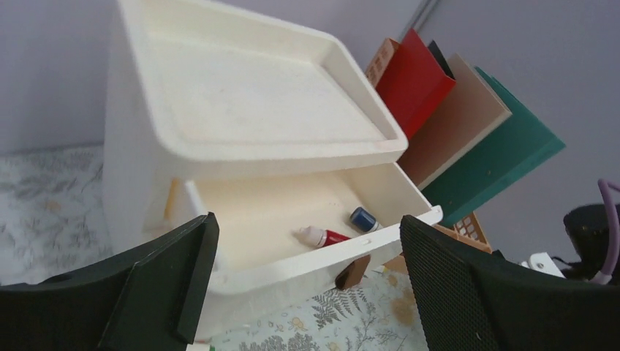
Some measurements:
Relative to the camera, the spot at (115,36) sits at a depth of 25.6 centimeters.
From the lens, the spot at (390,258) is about 33.1 centimeters away.
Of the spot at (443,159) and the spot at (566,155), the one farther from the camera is the spot at (566,155).
